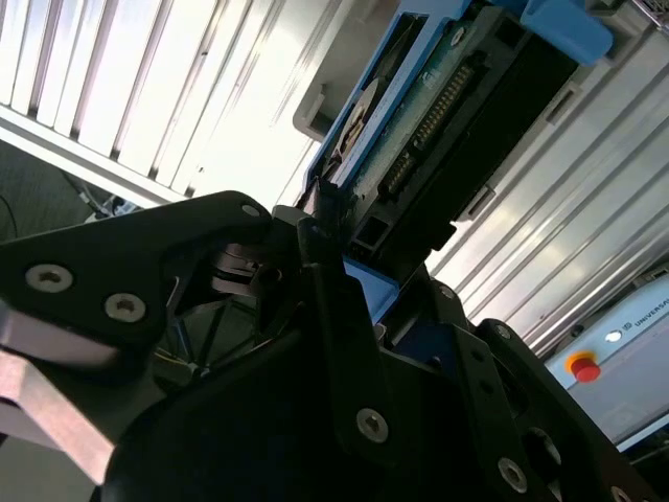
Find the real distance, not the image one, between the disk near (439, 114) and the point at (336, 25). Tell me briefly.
~28.5 centimetres
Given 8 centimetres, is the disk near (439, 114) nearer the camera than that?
no
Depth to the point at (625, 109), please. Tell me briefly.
Close to 38.3 centimetres.
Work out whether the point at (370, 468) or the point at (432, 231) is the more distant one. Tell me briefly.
The point at (432, 231).
